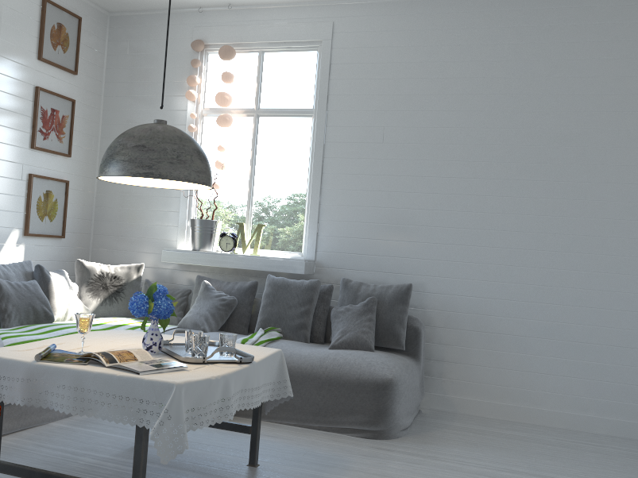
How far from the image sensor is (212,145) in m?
7.11

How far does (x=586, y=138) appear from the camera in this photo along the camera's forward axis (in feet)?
19.7

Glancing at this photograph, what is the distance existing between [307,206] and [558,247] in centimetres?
228

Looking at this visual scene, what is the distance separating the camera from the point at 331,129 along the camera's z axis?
6.67 meters

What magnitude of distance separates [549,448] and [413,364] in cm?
120

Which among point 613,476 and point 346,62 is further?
point 346,62

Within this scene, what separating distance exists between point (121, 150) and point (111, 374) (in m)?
1.11

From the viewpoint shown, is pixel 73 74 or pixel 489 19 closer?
pixel 489 19

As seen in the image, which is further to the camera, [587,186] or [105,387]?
[587,186]

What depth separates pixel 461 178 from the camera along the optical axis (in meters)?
6.30

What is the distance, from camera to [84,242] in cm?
731

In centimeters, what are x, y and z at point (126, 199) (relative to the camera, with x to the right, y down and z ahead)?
(-202, -41, 731)

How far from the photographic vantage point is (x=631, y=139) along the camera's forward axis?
5.90 metres

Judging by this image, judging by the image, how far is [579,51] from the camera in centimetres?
605

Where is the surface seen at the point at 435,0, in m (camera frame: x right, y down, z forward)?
(1.04, -2.15, 6.43)

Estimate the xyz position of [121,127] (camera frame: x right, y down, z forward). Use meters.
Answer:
(-2.09, -1.18, 7.37)

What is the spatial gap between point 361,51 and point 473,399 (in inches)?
131

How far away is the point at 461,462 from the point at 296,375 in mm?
1322

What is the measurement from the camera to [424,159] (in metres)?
6.40

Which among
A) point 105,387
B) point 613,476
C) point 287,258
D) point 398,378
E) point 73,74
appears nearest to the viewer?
point 105,387

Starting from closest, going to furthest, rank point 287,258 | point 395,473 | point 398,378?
point 395,473 → point 398,378 → point 287,258

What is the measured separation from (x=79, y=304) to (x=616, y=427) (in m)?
4.68

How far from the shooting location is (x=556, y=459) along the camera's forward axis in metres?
4.91
